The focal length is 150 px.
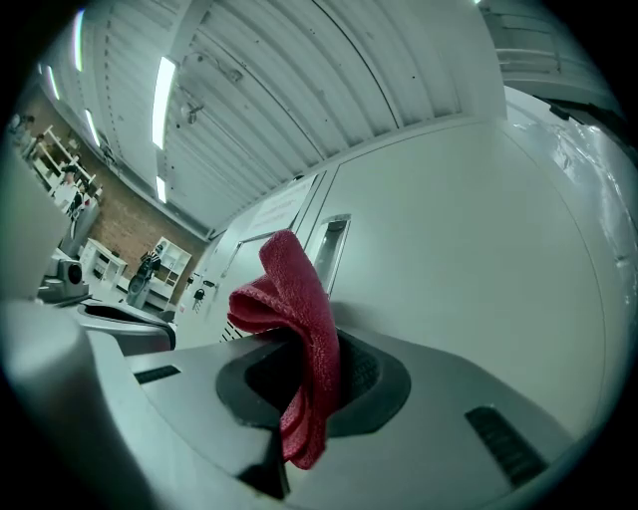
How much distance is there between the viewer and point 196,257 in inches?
153.55

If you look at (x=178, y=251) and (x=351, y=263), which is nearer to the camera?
(x=351, y=263)

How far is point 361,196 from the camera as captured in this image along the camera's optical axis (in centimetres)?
17.3

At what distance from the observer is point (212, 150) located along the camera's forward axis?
59.99 inches

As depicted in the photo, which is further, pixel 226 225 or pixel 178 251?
pixel 178 251

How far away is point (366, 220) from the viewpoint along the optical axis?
5.80 inches

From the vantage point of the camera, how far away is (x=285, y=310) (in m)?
0.075

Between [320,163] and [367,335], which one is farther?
[320,163]

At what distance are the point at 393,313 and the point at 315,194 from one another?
218 millimetres

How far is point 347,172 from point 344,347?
237 mm

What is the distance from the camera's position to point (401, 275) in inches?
3.88

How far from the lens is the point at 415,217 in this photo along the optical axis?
0.114m

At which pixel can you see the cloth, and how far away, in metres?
[297, 329], 0.074 metres

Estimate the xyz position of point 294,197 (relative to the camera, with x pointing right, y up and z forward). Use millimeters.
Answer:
(-50, 111, 298)

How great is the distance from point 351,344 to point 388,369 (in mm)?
27

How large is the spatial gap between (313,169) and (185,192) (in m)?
3.356

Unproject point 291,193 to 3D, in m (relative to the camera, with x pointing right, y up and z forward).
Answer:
(-0.062, 0.130, 0.324)

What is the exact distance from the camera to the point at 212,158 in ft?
5.431
